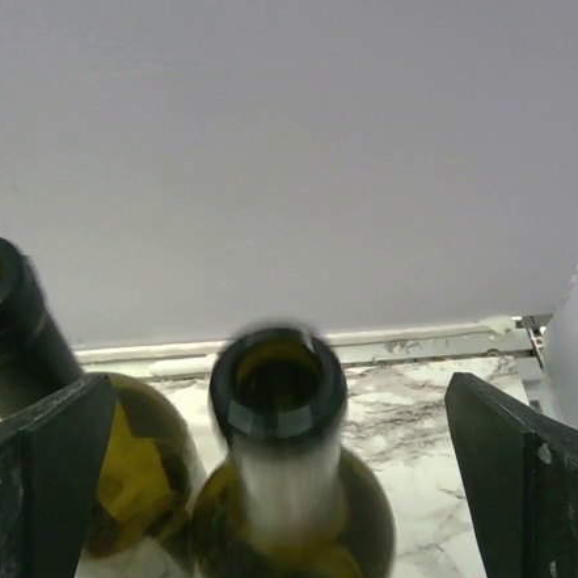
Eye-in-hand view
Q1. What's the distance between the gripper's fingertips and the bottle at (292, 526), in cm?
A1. 3.6

